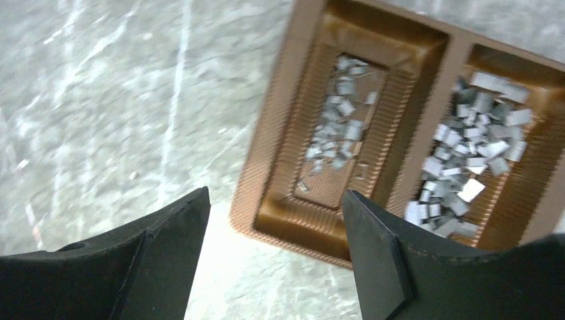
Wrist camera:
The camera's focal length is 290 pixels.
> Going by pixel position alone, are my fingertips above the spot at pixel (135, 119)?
no
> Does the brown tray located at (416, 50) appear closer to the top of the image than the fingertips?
yes
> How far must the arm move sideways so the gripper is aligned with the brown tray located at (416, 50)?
right by 114 millimetres
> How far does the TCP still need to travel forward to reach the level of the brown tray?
145 millimetres
